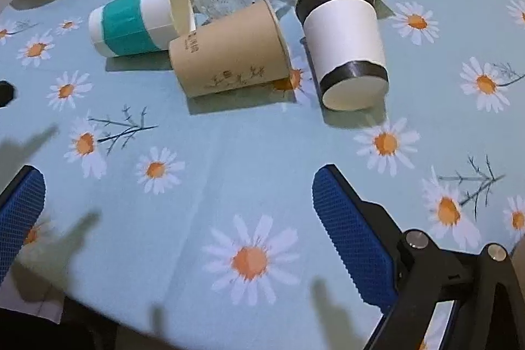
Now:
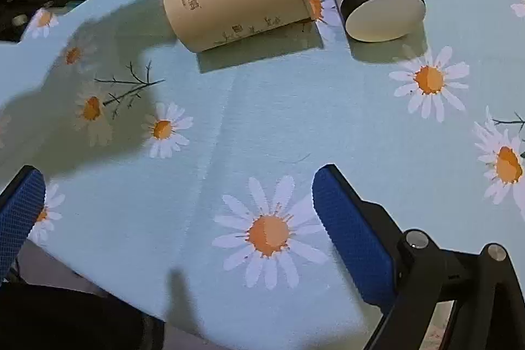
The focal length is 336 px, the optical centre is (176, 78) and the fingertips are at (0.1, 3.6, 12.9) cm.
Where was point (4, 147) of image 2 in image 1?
out of view
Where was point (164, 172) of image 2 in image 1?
[157, 206]
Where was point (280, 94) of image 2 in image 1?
[262, 147]
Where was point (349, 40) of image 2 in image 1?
[323, 108]
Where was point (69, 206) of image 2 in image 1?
[60, 231]
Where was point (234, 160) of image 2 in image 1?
[221, 199]
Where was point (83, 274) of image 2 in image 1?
[68, 292]
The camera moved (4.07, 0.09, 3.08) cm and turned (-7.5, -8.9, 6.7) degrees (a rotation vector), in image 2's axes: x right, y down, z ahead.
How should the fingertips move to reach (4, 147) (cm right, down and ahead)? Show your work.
Same point in image 1: out of view, so can't triangulate
Depth ≈ 30.6 cm
Right of the camera ≈ -17.6 cm
Down from the camera ≈ 7.1 cm
Offset = (right, down, depth) - fingertips = (-17.6, 7.1, 30.6) - (0.1, 3.6, 12.9) = (-17.7, 3.5, 17.7) cm
If I closed now, would that point be between the fingertips? no
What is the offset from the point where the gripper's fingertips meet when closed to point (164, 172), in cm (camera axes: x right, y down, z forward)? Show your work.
Same point in image 1: (157, 206)
Lens distortion: small
With the camera's turn undone = (157, 206) rotated by (7.5, 8.9, -6.7) degrees = (221, 157)
Shift in x = 221 - 164 = 57 px
Pixels from centre = 221 - 176 = 45 px
Depth = (focal length * move right - pixels from centre * move ahead) / shift = (336 * 4.07 - 45 * 3.08) / 57 = (1367.52 - 138.6) / 57 = 1228.92 / 57 = 21.6 cm
Right of the camera ≈ -0.8 cm
Down from the camera ≈ 6.2 cm
Offset = (right, down, depth) - fingertips = (-0.8, 6.2, 21.6) - (0.1, 3.6, 12.9) = (-0.9, 2.6, 8.7) cm
If I closed now, would that point be between the fingertips? no
